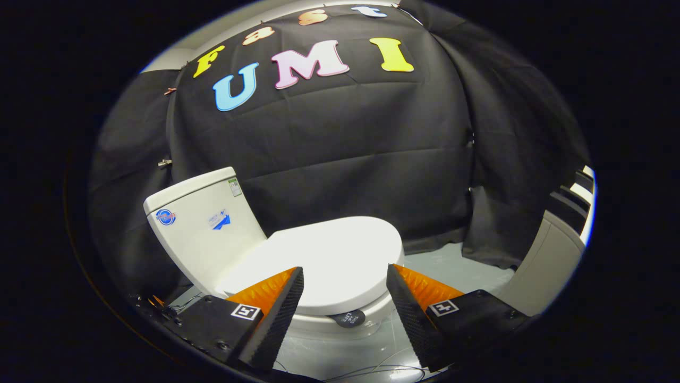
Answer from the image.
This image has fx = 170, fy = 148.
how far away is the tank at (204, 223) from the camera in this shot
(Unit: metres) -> around 0.358 m
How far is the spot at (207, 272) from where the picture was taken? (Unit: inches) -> around 11.6 in
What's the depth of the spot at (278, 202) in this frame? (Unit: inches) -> around 32.1 in
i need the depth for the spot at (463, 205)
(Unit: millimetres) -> around 790 mm
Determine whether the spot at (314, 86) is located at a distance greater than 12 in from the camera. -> yes
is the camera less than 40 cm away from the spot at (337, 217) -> no
